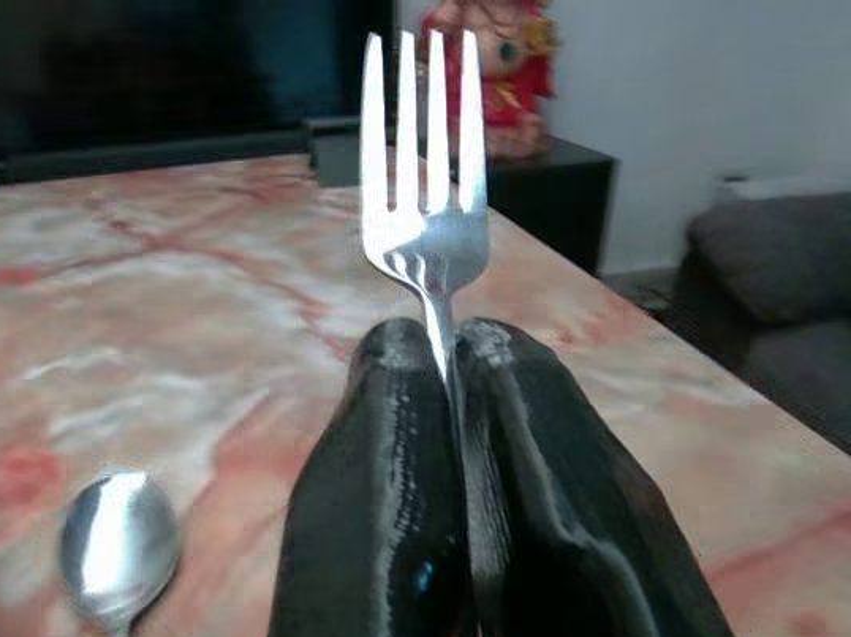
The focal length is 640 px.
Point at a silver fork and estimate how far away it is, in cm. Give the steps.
Pixel: (431, 248)
Edges: (361, 214), (486, 210)
Apparent size = √((486 - 361)² + (214 - 210)²) = 125 px
Real size ≈ 2.3 cm
Distance from the camera = focal length · real size / apparent size = 640 · 2.3 / 125 = 11.8 cm
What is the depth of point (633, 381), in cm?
32.8
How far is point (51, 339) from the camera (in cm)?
41.0
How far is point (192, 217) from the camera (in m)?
0.633
